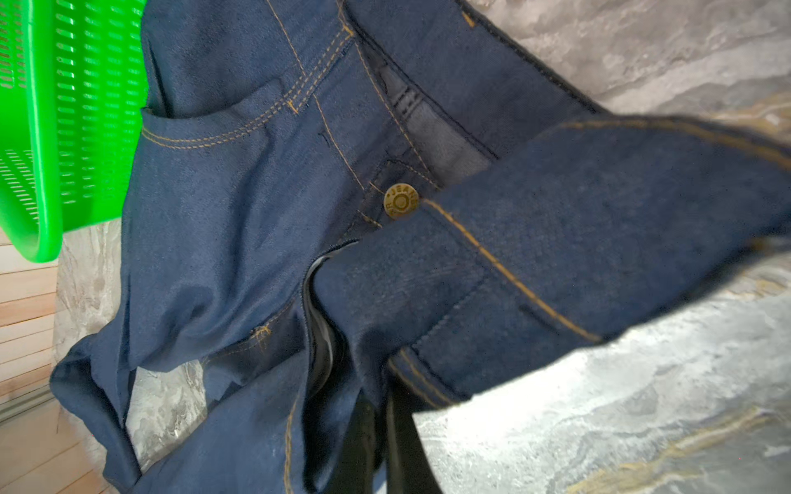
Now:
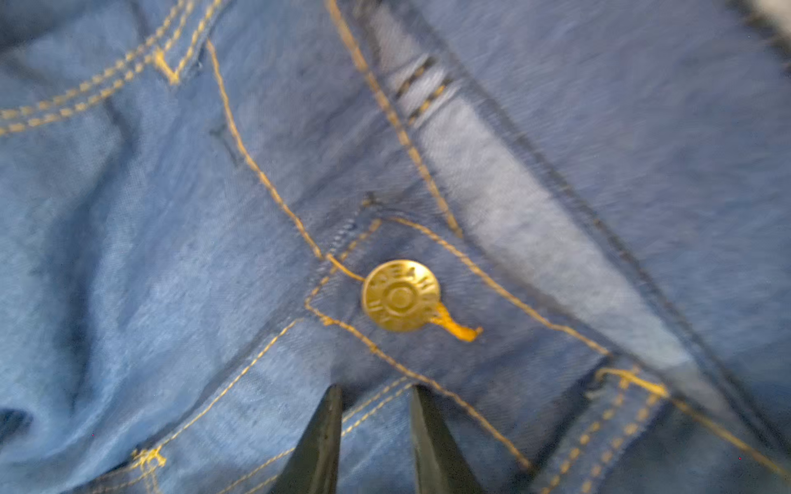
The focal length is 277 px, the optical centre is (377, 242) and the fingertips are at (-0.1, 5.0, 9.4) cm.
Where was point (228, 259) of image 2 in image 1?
[319, 199]
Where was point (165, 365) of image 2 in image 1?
[276, 272]
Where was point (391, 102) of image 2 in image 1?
[394, 109]
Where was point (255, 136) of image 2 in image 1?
[338, 133]
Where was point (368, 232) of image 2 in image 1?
[385, 167]
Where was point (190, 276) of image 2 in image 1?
[299, 210]
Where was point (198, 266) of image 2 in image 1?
[304, 204]
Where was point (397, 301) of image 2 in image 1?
[400, 204]
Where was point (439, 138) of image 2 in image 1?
[415, 121]
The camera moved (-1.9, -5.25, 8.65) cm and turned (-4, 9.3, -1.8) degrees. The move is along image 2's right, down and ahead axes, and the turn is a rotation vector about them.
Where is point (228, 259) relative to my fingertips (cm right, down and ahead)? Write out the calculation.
Match in image 1: (319, 199)
Lens distortion: small, but non-square pixels can throw off triangulation
Depth by eye ≈ 9.4 cm
Right of the camera = (x - centre x) × depth / focal length = (228 - 377) × 9.4 / 277 = -5.1 cm
Down from the camera = (y - centre y) × depth / focal length = (259 - 242) × 9.4 / 277 = 0.6 cm
From the fingertips = (right, down, depth) - fingertips = (-5.1, 0.6, 9.4) - (-0.1, 5.0, 9.4) = (-5.0, -4.4, 0.0) cm
Between the fingers? no
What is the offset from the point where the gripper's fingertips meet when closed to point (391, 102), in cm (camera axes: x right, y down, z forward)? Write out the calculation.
Match in image 1: (394, 109)
Lens distortion: small
Without the rotation = (394, 109) rotated by (4, -9.3, 1.8) degrees = (353, 84)
Disparity in x = 353 - 391 = -38 px
Pixels from centre = 353 - 377 = -24 px
Depth = (focal length × move right - pixels from centre × move ahead) / disparity = (277 × (-1.9) - (-24) × 8.65) / (-38) = (-526.3 - (-207.6)) / (-38) = -318.7 / (-38) = 8.4 cm
Right of the camera ≈ 0.4 cm
Down from the camera ≈ -4.0 cm
From the fingertips = (right, down, depth) - fingertips = (0.4, -4.0, 8.4) - (-0.1, 5.0, 9.4) = (0.5, -9.0, -1.0) cm
Between the fingers? no
